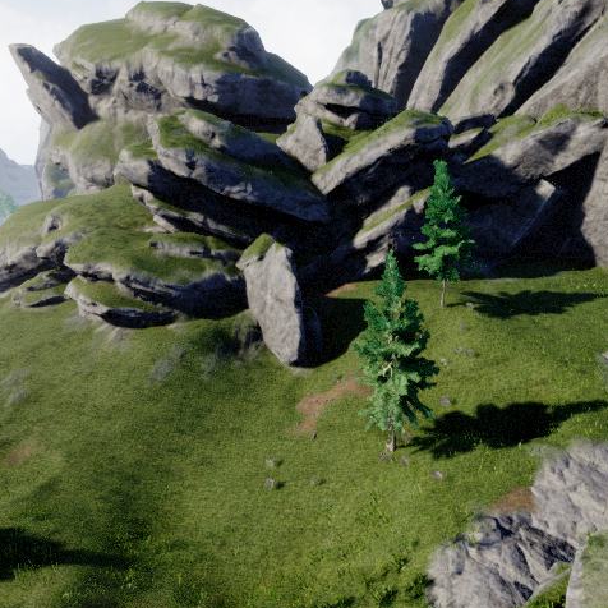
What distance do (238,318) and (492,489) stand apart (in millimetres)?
23985

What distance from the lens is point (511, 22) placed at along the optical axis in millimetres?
55397

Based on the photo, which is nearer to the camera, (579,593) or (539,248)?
(579,593)

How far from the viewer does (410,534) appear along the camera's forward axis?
15.5 metres

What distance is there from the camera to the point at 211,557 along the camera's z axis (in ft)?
64.2

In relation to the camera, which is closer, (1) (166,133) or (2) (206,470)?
(2) (206,470)

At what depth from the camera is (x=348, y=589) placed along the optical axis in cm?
1512

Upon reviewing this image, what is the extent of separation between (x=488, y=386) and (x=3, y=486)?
27.6 meters

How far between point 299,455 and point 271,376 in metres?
8.32

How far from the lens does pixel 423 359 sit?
19.8m

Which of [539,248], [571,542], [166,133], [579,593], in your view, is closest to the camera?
[579,593]

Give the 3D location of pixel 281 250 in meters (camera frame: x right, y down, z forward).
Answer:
(-1.60, -4.06, 31.65)

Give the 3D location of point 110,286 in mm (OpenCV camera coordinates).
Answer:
(-15818, -1408, 35258)

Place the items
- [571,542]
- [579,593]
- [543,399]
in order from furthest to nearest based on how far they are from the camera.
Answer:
[543,399] → [571,542] → [579,593]

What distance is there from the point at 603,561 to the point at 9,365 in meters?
36.9

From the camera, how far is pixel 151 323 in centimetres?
3439

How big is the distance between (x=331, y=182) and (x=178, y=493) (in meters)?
25.9

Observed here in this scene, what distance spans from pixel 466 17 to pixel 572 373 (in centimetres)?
5956

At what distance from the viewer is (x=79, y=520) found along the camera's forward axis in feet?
68.5

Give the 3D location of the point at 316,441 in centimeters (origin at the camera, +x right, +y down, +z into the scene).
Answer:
(82, 835, 2477)

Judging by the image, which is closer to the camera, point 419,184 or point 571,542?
point 571,542

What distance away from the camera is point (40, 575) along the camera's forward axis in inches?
706

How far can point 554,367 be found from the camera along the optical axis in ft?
75.1
